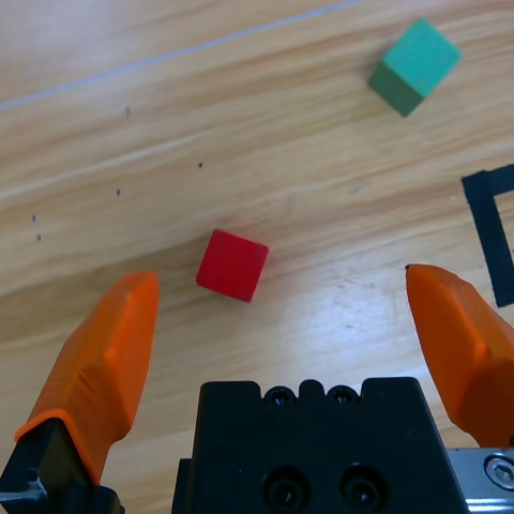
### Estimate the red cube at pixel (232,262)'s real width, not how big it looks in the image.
Approx. 4.0 centimeters

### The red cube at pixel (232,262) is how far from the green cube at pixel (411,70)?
Approx. 17.7 centimeters

